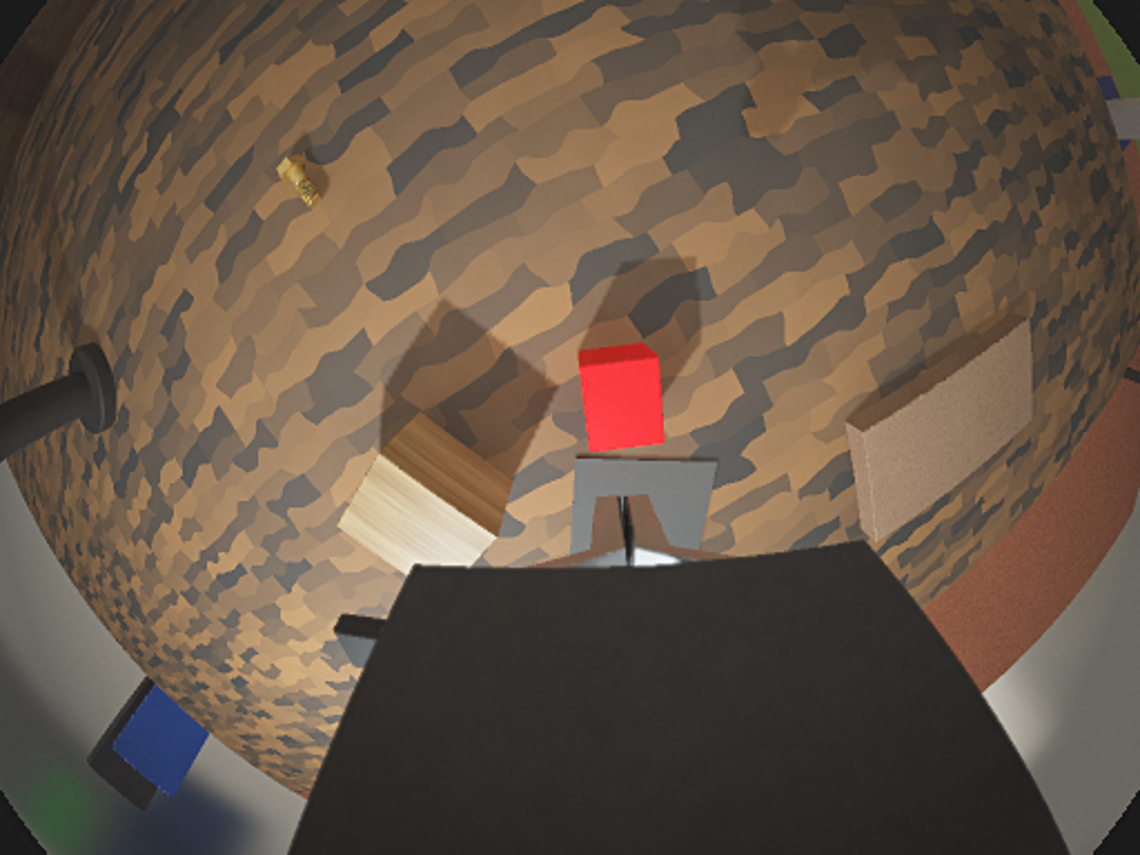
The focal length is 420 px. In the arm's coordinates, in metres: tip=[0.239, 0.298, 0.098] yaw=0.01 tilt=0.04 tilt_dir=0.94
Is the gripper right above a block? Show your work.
Block: at (622, 397)
Spot straight below the gripper: (602, 424)
Offset right in the picture ≈ 0.009 m
Offset up in the picture ≈ 0.013 m
Picture right, in the arm's axes = (cos(yaw), sin(yaw)) = (cos(0.01), sin(0.01)) = (1.000, 0.010)
Picture up, in the arm's axes = (-sin(yaw), cos(yaw)) = (-0.010, 1.000)
Move = offset right × picture right + offset up × picture up = 0.009 × (1.000, 0.010) + 0.013 × (-0.010, 1.000) = (0.009, 0.013) m
Goal = tip + move = (0.239, 0.298) + (0.009, 0.013) = (0.248, 0.311) m
Length of the move = √(0.009² + 0.013²) = 0.016 m
Lined up (within 0.02 m)? 0.016 < 0.02, so yes
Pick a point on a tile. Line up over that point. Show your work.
Tile: at (655, 477)
Spot straight below the gripper: (602, 424)
Offset right in the picture ≈ 0.035 m
Offset up in the picture ≈ -0.049 m
Picture right, in the arm's axes = (cos(yaw), sin(yaw)) = (cos(0.01), sin(0.01)) = (1.000, 0.010)
Picture up, in the arm's axes = (-sin(yaw), cos(yaw)) = (-0.010, 1.000)
Move = offset right × picture right + offset up × picture up = 0.035 × (1.000, 0.010) + (-0.049) × (-0.010, 1.000) = (0.035, -0.049) m
Goal = tip + move = (0.239, 0.298) + (0.035, -0.049) = (0.274, 0.249) m
Length of the move = √(0.035² + (-0.049)²) = 0.060 m
Lined up to begin with (within 0.02 m)? 0.060 ≥ 0.02, so no
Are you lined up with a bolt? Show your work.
Bolt: at (301, 179)
Spot straight below the gripper: (602, 424)
Offset right in the picture ≈ -0.161 m
Offset up in the picture ≈ 0.145 m
Picture right, in the arm's axes = (cos(yaw), sin(yaw)) = (cos(0.01), sin(0.01)) = (1.000, 0.010)
Picture up, in the arm's axes = (-sin(yaw), cos(yaw)) = (-0.010, 1.000)
Move = offset right × picture right + offset up × picture up = -0.161 × (1.000, 0.010) + 0.145 × (-0.010, 1.000) = (-0.162, 0.143) m
Goal = tip + move = (0.239, 0.298) + (-0.162, 0.143) = (0.077, 0.441) m
Length of the move = √((-0.162)² + 0.143²) = 0.216 m
Lined up (within 0.02 m)? 0.216 ≥ 0.02, so no
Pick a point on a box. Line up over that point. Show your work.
Box: at (940, 426)
Spot straight below the gripper: (602, 424)
Offset right in the picture ≈ 0.245 m
Offset up in the picture ≈ -0.018 m
Picture right, in the arm's axes = (cos(yaw), sin(yaw)) = (cos(0.01), sin(0.01)) = (1.000, 0.010)
Picture up, in the arm's axes = (-sin(yaw), cos(yaw)) = (-0.010, 1.000)
Move = offset right × picture right + offset up × picture up = 0.245 × (1.000, 0.010) + (-0.018) × (-0.010, 1.000) = (0.245, -0.016) m
Goal = tip + move = (0.239, 0.298) + (0.245, -0.016) = (0.484, 0.282) m
Length of the move = √(0.245² + (-0.016)²) = 0.246 m
Lined up to begin with (within 0.02 m)? 0.246 ≥ 0.02, so no
